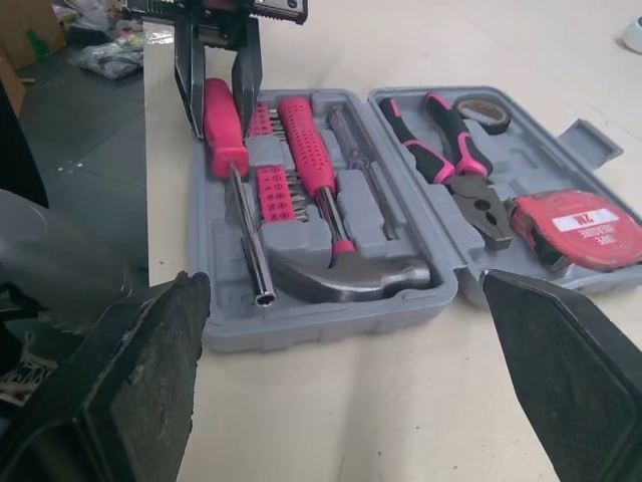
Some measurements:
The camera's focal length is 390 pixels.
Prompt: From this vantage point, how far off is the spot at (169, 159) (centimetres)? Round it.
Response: around 24 centimetres

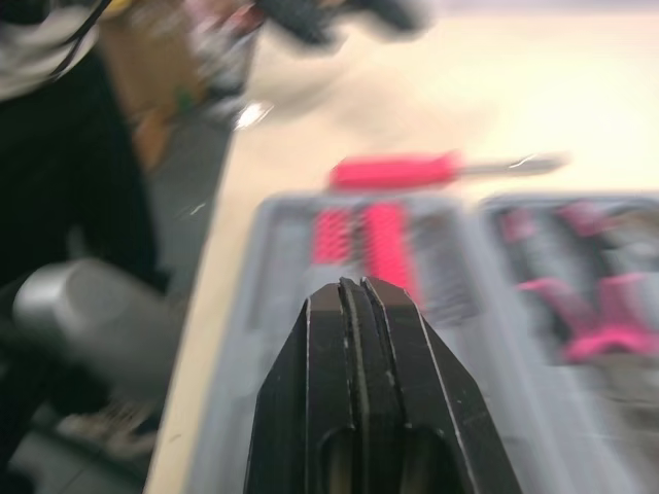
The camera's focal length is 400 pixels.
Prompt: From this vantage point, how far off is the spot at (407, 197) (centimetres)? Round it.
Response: around 28 centimetres

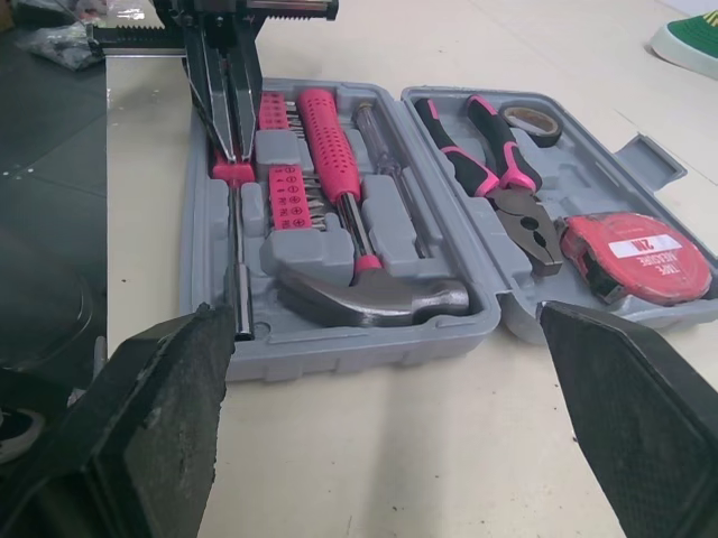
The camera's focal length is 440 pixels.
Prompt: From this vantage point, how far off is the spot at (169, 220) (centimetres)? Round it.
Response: around 19 centimetres

